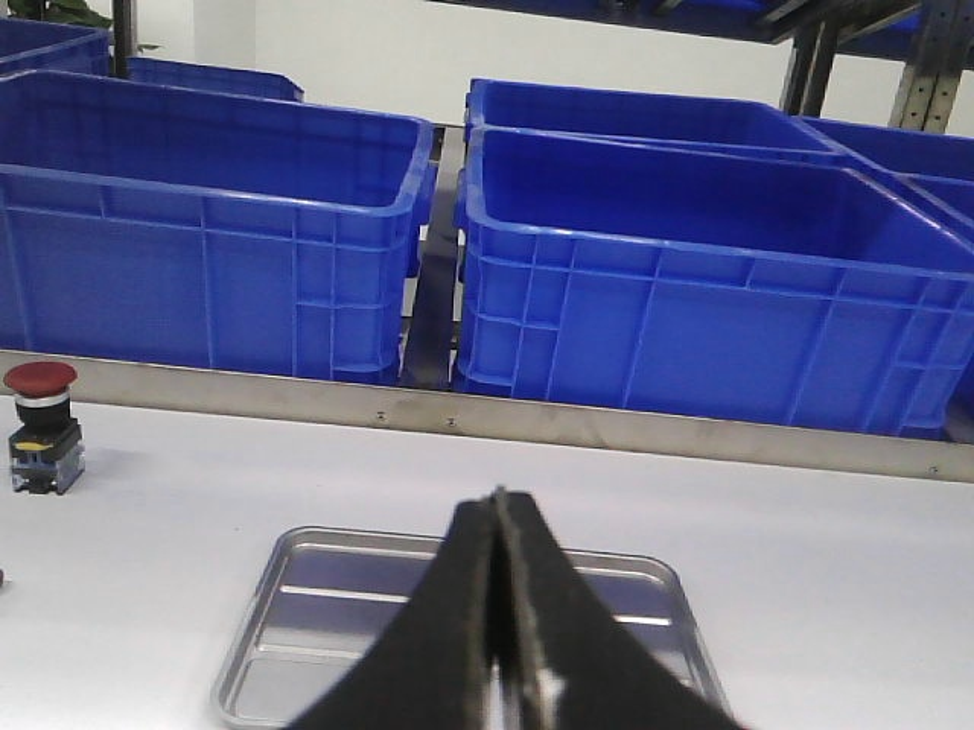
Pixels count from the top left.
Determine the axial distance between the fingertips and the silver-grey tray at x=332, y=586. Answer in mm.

244

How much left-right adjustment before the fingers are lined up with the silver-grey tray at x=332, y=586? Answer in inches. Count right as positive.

-3.5

